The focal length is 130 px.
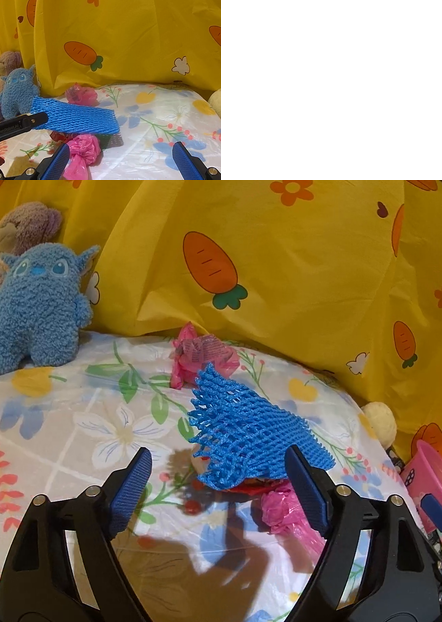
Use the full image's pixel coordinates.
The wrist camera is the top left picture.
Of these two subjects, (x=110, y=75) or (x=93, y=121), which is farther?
(x=110, y=75)

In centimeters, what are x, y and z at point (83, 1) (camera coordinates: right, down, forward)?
(-10.6, -33.6, 39.7)

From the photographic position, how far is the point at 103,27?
0.40 m

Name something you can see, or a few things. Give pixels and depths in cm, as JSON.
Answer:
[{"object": "glossy flower-print cloth", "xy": [163, 106], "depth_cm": 32.6}, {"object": "knotted pink bag", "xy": [83, 156], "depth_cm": 18.5}]

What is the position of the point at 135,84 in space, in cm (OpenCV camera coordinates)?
(8.8, -1.9, 45.2)

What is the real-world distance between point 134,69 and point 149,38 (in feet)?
0.39

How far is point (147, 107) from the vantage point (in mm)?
343

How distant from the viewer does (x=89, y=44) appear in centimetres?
46.0

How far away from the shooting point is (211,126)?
0.23 m

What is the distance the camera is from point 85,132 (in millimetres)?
207

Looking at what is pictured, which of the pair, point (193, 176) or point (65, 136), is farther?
point (65, 136)

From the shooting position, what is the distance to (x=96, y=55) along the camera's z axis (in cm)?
47.6

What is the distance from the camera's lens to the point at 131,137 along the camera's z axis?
0.25m

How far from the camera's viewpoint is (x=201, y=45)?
35.6 cm

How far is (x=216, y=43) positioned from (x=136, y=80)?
1.160ft

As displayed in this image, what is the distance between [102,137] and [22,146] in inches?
8.47

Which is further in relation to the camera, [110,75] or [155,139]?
[110,75]

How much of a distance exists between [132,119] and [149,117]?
0.136ft
